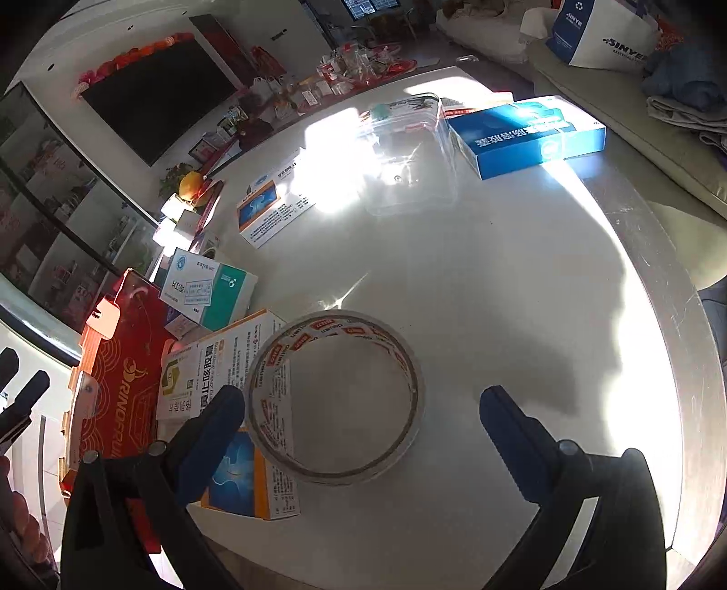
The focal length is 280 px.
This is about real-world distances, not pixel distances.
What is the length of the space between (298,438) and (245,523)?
0.261 ft

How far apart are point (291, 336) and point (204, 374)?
8.6 cm

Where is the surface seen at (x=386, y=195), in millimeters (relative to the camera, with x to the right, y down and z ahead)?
(18, -86, 206)

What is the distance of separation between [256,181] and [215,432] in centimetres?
35.8

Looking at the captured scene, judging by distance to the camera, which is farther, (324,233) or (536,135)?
(324,233)

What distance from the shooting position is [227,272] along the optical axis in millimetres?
210

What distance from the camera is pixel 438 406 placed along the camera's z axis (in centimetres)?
12.7

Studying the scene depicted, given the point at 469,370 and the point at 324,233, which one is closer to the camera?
the point at 469,370

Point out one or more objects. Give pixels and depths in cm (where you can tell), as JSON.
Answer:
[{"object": "clear plastic container", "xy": [409, 154]}, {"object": "blue carton", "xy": [527, 136], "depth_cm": 15.1}]

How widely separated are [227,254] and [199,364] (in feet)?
0.537

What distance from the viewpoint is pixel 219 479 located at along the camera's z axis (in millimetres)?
124

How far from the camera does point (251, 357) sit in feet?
0.523

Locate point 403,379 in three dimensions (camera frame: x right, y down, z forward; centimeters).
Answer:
(2.1, 3.9, 14.2)

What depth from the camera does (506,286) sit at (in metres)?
0.140

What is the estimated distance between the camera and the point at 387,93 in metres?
0.374

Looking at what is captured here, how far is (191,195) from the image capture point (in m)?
0.527

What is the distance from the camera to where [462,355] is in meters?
0.134

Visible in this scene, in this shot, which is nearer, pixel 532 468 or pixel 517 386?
pixel 532 468
